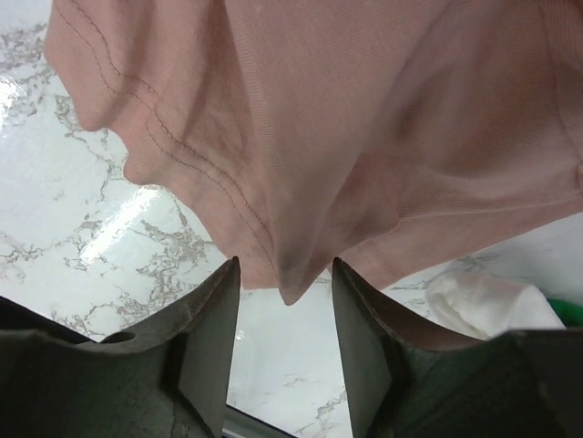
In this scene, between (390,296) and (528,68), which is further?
(390,296)

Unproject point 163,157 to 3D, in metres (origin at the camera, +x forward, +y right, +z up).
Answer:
(0.119, -0.042, 0.021)

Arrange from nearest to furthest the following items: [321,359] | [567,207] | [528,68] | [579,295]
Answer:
[528,68], [567,207], [579,295], [321,359]

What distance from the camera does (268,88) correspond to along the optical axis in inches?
3.47

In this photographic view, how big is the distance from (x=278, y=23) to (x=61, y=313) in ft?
0.71

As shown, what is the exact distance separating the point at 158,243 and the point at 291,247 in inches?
2.92

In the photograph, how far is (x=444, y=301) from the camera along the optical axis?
178 millimetres

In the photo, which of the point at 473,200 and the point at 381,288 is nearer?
the point at 473,200

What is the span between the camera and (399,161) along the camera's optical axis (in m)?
0.13

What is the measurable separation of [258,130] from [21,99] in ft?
0.32

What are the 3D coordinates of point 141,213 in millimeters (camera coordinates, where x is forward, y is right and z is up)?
(162, -67, 3)

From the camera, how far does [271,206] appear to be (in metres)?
0.12

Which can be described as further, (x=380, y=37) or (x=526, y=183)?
(x=526, y=183)

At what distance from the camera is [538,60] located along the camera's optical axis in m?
0.10

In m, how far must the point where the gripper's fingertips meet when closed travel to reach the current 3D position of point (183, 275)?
0.07

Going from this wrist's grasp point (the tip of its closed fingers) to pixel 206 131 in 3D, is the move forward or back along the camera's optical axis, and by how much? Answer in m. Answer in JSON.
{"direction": "back", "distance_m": 0.029}

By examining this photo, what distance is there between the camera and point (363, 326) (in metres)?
0.09

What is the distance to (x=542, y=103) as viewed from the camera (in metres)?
0.11

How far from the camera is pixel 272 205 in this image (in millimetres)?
119

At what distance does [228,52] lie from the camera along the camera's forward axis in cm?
10.4

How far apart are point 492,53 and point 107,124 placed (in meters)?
0.12

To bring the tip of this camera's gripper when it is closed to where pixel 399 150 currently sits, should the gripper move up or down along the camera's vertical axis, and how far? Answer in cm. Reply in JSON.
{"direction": "up", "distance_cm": 4.6}

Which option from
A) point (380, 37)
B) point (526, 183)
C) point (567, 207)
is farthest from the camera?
point (567, 207)

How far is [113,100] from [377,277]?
0.443 ft

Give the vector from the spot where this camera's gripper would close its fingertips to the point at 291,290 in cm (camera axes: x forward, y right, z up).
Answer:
(1.6, 0.3, -1.2)

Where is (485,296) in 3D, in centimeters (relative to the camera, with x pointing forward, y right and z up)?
(15.7, 8.7, -3.4)

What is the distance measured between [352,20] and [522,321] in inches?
5.96
